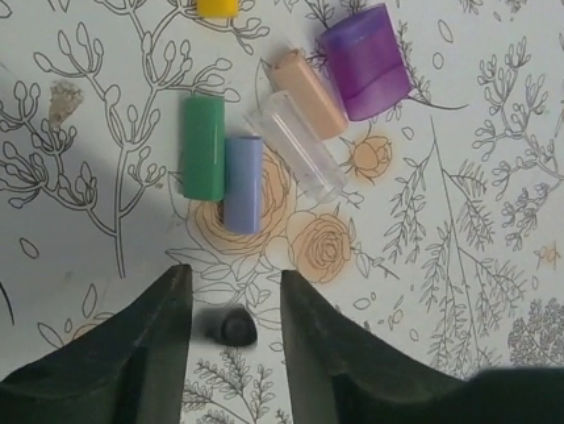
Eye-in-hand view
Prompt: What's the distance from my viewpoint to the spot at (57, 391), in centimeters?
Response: 6.2 cm.

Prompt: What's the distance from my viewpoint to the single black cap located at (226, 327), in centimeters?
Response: 17.5 cm.

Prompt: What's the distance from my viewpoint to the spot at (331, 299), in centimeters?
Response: 20.4 cm.

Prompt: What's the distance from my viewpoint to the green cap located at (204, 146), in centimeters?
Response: 14.9 cm.

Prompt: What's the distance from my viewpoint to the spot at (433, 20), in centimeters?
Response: 20.1 cm.

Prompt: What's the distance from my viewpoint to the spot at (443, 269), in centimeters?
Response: 23.7 cm.

